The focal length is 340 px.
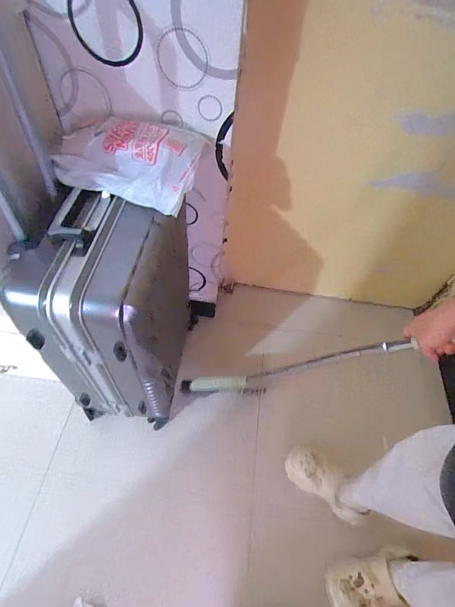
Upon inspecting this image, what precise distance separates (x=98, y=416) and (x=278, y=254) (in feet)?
2.66

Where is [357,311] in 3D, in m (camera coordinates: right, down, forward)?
(0.520, 0.031, 1.347)

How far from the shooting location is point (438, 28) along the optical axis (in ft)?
2.08

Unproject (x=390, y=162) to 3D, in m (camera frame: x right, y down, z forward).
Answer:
(0.435, -0.378, 0.903)

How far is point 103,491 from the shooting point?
928 millimetres

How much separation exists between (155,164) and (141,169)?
3.8cm

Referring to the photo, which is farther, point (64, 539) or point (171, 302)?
point (171, 302)

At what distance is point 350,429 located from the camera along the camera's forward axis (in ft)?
3.50

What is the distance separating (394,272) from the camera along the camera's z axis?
1.24 meters

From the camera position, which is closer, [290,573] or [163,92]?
[163,92]

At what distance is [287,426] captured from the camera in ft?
3.54

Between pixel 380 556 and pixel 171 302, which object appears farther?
pixel 171 302

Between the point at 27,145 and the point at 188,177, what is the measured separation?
31.1 centimetres

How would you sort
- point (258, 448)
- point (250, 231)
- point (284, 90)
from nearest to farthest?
point (284, 90) → point (258, 448) → point (250, 231)

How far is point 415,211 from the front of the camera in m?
1.04

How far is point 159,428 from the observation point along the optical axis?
1.04 metres

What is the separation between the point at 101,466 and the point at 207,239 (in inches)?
28.24

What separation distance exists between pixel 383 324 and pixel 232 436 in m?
0.73

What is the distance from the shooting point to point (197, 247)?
3.355ft

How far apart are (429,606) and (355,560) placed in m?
0.26

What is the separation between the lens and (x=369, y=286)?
129.8 cm

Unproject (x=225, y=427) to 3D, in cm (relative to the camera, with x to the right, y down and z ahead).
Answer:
(-0.6, 39.4, 107.5)

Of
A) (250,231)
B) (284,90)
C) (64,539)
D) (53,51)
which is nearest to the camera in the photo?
(53,51)
